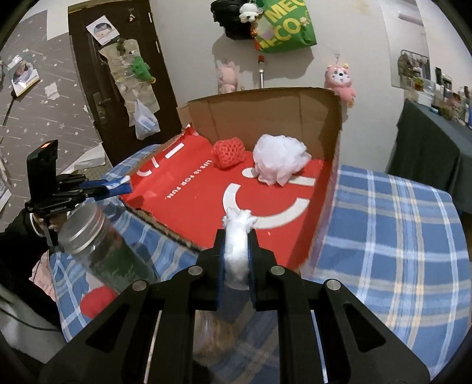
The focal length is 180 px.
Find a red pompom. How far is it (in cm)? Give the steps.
Pixel: (228, 152)
Endpoints: (225, 139), (232, 165)
Size in the image = sqrt((232 - 225)^2 + (165 - 139)^2) = 27 px
True size ≈ 5.2 cm
Depth = focal length * true size / size in the image = 180 * 5.2 / 27 = 34.7 cm
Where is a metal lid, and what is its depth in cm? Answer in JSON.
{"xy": [84, 224], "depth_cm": 11.2}
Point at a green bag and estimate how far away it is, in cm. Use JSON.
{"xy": [280, 36], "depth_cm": 66.8}
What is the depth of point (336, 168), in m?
0.196
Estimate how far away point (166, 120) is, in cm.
154.1
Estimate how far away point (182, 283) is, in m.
0.068
